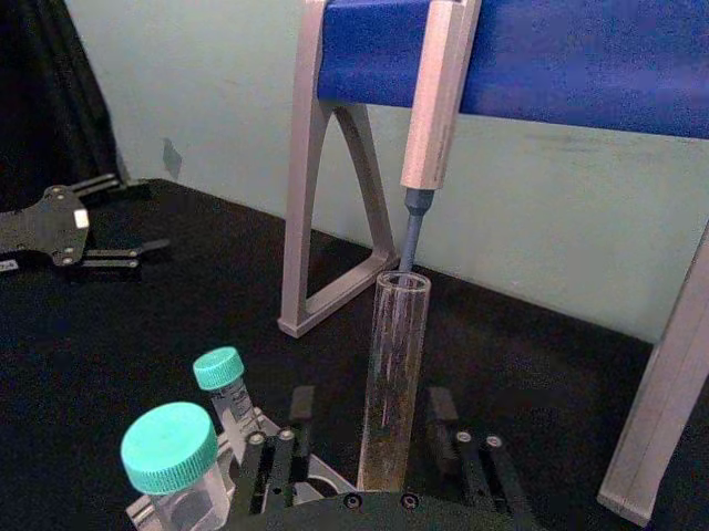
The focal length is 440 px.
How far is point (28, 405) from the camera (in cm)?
35.3
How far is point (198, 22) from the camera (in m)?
0.58
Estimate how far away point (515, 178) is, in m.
0.39
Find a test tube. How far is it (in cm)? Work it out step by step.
Pixel: (402, 292)
Edges: (368, 379), (417, 384)
Size in pixels = sqrt((417 - 368)^2 + (384 - 379)^2) = 49 px
Actual size ≈ 1.6 cm
Depth = focal length * actual size / size in pixels = 440 * 1.6 / 49 = 14.4 cm
